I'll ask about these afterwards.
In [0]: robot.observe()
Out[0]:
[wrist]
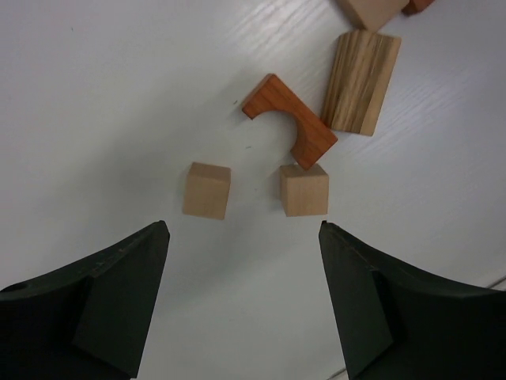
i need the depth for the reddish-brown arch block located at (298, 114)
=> about 194mm
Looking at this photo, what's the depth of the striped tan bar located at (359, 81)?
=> about 189mm
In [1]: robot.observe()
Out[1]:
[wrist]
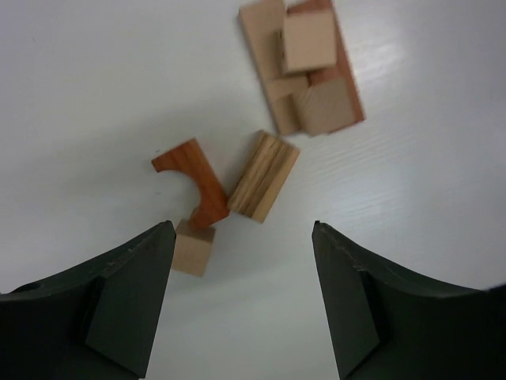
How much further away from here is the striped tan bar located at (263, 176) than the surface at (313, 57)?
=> about 33mm
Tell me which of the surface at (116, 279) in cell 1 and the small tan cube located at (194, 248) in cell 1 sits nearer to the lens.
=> the surface at (116, 279) in cell 1
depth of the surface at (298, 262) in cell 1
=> about 265mm
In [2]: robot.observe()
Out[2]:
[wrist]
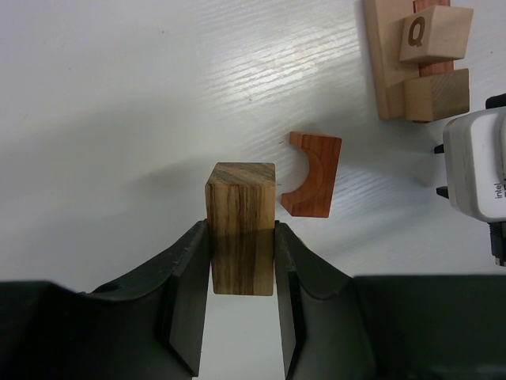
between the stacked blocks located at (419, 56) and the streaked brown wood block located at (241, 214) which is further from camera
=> the stacked blocks
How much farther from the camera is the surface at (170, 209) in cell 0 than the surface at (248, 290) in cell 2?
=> 94mm
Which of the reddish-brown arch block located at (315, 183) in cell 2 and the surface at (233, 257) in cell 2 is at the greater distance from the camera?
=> the reddish-brown arch block located at (315, 183) in cell 2
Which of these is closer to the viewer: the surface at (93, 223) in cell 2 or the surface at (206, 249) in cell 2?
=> the surface at (206, 249) in cell 2
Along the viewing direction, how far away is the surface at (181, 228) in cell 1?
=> about 234mm
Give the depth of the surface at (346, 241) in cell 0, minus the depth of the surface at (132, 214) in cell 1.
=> -138mm
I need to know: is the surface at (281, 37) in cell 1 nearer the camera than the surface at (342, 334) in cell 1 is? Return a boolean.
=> false
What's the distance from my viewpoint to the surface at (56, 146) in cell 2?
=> about 209mm
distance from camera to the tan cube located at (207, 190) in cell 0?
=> about 210mm
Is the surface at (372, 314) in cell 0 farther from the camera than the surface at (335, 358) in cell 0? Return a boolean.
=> false
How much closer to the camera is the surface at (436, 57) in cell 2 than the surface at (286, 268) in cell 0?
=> 62mm
